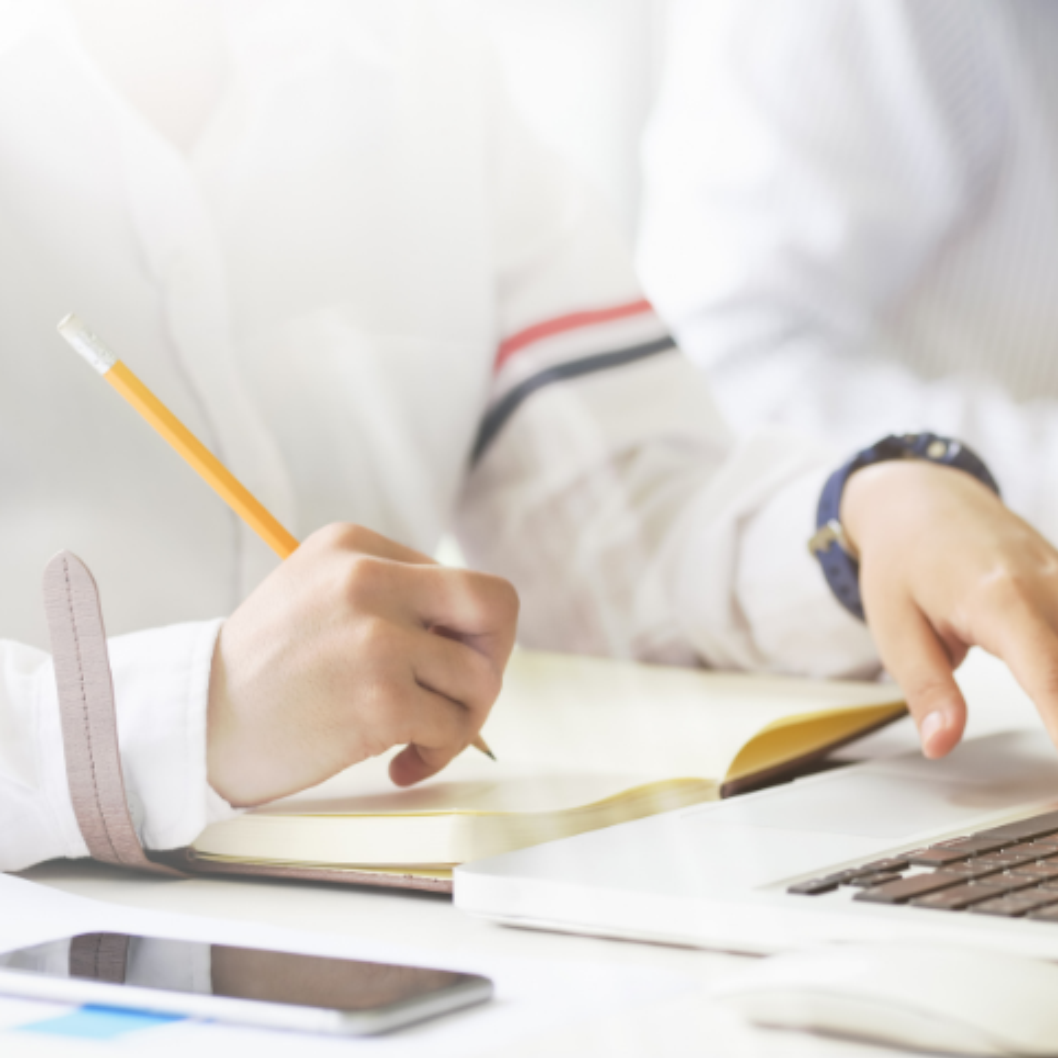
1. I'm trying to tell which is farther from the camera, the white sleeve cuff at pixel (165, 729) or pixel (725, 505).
Pixel (725, 505) is deeper.
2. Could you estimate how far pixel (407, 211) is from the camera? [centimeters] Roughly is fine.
Maybe 119 centimeters.
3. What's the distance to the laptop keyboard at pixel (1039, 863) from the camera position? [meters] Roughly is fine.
The laptop keyboard at pixel (1039, 863) sits about 0.70 meters away.
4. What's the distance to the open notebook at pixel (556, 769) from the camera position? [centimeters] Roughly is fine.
Around 85 centimeters.
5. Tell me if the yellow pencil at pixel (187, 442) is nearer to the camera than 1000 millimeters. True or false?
True.
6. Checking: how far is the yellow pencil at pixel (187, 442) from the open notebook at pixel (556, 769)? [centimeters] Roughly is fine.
17 centimeters
